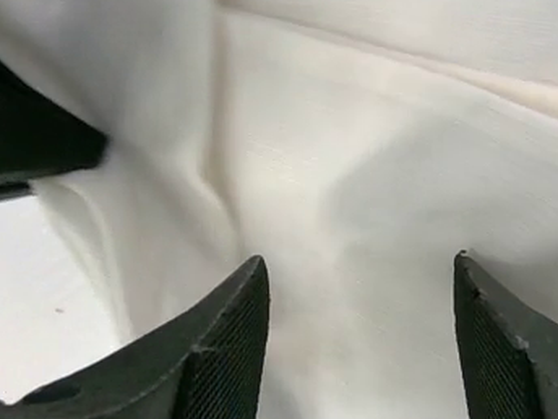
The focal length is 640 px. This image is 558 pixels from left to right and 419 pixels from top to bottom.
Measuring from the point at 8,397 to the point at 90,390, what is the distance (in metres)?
0.27

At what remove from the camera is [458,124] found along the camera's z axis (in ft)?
0.45

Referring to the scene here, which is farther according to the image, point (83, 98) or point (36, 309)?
point (36, 309)

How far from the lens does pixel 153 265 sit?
0.711 feet

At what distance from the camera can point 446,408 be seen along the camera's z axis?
17.0cm

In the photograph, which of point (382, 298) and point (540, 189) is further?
point (382, 298)

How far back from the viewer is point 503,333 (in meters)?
0.11

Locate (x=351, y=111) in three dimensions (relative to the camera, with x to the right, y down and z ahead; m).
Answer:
(0.018, -0.024, 0.154)

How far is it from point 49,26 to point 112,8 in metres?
0.03

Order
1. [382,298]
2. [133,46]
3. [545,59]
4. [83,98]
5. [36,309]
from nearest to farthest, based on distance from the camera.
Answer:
1. [545,59]
2. [382,298]
3. [133,46]
4. [83,98]
5. [36,309]

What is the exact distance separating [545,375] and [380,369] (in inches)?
3.84

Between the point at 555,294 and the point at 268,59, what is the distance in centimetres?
9.1

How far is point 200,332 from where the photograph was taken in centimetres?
10.9

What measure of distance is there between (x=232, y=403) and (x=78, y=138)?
0.10 metres

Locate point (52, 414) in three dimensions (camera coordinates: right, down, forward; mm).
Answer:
(-23, 21, 70)

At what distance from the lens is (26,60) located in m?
0.22

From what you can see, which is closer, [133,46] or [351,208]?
[351,208]

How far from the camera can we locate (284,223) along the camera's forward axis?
0.18 meters

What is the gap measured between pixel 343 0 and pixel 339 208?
5.3 cm

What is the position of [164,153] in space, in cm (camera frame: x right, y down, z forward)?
(-3.4, -1.7, 19.6)

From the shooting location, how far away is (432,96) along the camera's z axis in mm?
140

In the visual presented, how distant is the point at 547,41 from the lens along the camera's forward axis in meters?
0.12

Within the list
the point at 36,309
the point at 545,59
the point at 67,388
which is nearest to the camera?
the point at 67,388
